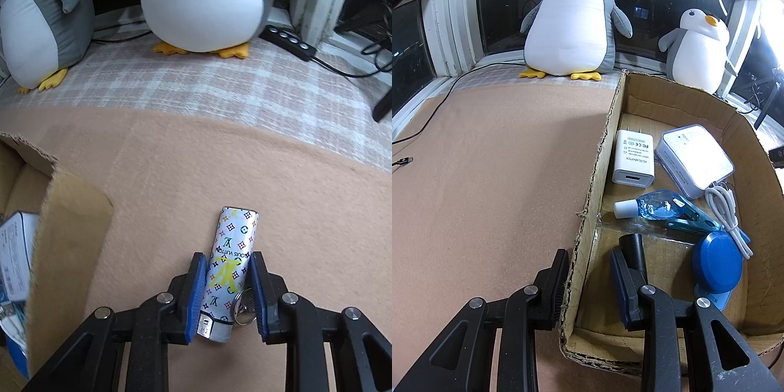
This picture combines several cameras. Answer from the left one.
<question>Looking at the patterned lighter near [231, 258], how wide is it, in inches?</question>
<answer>0.8 inches.</answer>
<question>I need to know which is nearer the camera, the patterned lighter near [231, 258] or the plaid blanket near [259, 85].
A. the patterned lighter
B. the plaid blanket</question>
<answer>A. the patterned lighter</answer>
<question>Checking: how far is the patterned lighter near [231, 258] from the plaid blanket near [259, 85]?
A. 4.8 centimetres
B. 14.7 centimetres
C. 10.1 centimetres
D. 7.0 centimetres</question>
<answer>B. 14.7 centimetres</answer>
